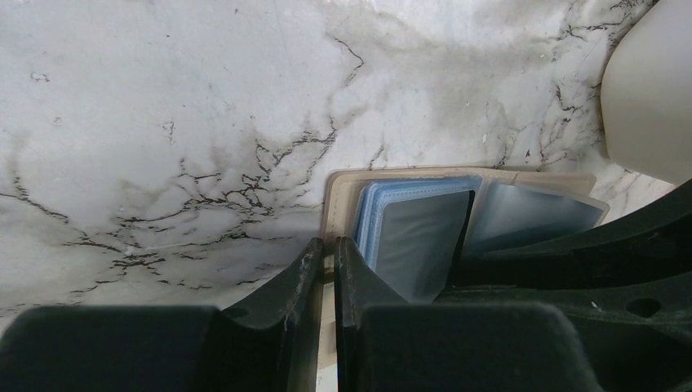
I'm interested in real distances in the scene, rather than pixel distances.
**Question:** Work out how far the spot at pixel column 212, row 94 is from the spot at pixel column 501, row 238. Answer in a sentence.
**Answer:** The real-world distance between the spot at pixel column 212, row 94 and the spot at pixel column 501, row 238 is approximately 152 mm.

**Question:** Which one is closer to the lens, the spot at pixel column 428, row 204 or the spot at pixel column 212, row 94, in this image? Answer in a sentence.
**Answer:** Checking the spot at pixel column 428, row 204 against the spot at pixel column 212, row 94, the one with less depth is the spot at pixel column 212, row 94.

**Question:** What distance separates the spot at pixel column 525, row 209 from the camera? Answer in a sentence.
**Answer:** In this image, the depth of the spot at pixel column 525, row 209 is roughly 181 mm.

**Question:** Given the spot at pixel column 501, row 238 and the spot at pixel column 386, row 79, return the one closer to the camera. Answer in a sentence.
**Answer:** For the spot at pixel column 501, row 238 versus the spot at pixel column 386, row 79, closer to the camera is the spot at pixel column 386, row 79.

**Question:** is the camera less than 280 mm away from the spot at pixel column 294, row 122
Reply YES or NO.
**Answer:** YES

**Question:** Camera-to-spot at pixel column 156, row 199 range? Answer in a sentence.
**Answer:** The range from the camera to the spot at pixel column 156, row 199 is 113 mm.

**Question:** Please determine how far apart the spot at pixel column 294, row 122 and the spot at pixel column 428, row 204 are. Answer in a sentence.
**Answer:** In the real scene, the spot at pixel column 294, row 122 and the spot at pixel column 428, row 204 are separated by 70 mm, point to point.

